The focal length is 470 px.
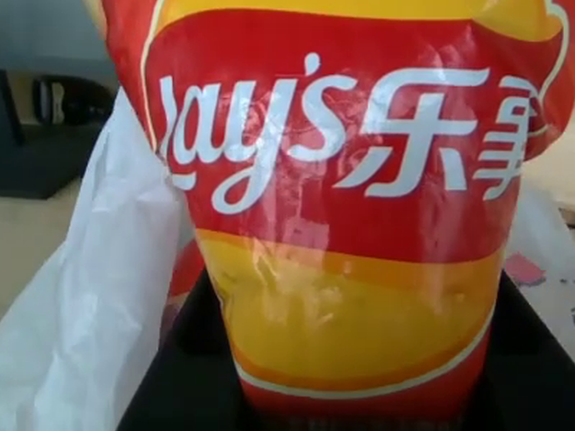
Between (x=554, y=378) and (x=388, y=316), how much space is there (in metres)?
0.03

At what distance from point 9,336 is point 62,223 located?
0.24 meters

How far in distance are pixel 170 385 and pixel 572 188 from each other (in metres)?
0.51

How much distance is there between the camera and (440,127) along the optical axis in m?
0.06

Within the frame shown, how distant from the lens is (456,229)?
0.06m

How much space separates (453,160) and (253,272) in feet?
0.10

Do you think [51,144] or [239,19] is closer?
[239,19]

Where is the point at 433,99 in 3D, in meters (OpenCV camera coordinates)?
(0.018, -0.014, 0.058)

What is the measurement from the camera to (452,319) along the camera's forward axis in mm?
64

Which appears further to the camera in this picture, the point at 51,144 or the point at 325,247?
the point at 51,144

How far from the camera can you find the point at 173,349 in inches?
3.20

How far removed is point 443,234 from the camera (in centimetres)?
6.1

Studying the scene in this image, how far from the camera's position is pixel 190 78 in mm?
68

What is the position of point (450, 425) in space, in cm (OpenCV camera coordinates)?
(2.6, 3.3, 7.2)

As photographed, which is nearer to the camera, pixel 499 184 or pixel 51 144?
pixel 499 184

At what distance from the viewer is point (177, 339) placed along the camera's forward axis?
0.08 metres

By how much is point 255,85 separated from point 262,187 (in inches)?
0.53

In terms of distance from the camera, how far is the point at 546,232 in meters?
0.24

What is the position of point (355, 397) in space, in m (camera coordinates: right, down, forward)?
(0.010, 0.026, 0.067)

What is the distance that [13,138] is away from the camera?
54.6cm
